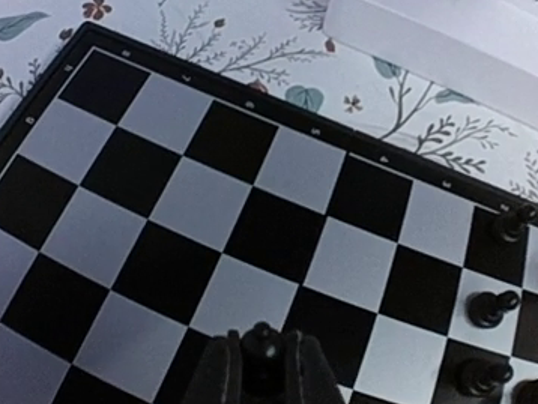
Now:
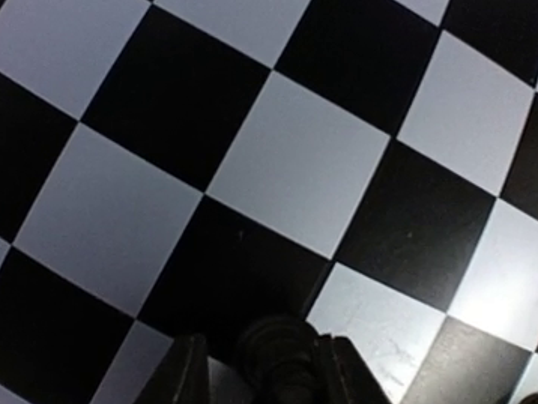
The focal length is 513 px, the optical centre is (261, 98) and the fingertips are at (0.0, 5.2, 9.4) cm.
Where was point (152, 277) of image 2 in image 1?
[160, 377]
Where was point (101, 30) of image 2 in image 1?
[119, 236]
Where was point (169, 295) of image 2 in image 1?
[171, 388]
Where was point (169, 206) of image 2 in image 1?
[168, 335]
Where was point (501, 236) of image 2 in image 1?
[385, 338]
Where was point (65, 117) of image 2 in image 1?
[101, 287]
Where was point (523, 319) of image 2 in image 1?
[414, 390]
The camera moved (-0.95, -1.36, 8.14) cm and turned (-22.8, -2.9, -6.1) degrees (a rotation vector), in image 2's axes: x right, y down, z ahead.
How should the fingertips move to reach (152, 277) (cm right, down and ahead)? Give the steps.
In image 1: (160, 377)
Lens distortion: too large to triangulate
Depth ~ 10.4 cm
Right of the camera ~ -2.3 cm
Down from the camera ~ 3.8 cm
Offset = (right, down, depth) - fingertips = (-2.3, 3.8, 10.4) - (0.0, 5.2, 9.4) = (-2.3, -1.4, 1.0) cm
Would closing now pinch that exact spot? maybe
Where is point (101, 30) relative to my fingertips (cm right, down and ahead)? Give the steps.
In image 1: (119, 236)
Lens distortion: too large to triangulate
Depth ~ 11.2 cm
Right of the camera = (x - centre x) * depth / focal length = (101 - 261) * 11.2 / 513 = -3.5 cm
Down from the camera = (y - centre y) * depth / focal length = (30 - 98) * 11.2 / 513 = -1.5 cm
Offset = (right, down, depth) - fingertips = (-3.5, -1.5, 11.2) - (0.0, 5.2, 9.4) = (-3.5, -6.7, 1.8) cm
Would closing now pinch that exact spot? no
